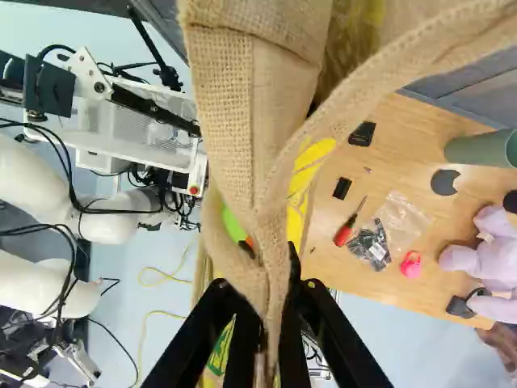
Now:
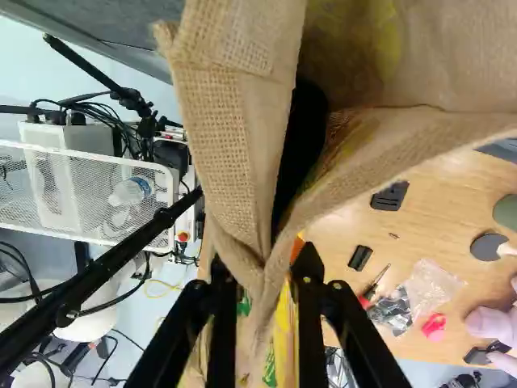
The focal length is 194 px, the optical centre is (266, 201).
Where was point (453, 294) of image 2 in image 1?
[423, 230]
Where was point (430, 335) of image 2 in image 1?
[408, 271]
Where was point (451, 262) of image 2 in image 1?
[416, 197]
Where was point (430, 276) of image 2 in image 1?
[401, 210]
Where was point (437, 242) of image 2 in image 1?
[403, 177]
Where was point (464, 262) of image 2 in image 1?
[427, 198]
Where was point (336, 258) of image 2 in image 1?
[323, 188]
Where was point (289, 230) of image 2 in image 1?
moved
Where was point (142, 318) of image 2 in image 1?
[132, 309]
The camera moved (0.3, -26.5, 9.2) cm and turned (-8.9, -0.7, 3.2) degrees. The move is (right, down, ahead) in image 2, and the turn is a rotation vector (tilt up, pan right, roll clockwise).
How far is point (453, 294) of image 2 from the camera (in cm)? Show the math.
Match in image 1: (423, 230)
Lens distortion: too large to triangulate
Depth by eye ≈ 48.0 cm
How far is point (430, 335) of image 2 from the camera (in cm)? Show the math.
Match in image 1: (408, 271)
Lens distortion: too large to triangulate
Depth by eye ≈ 50.4 cm
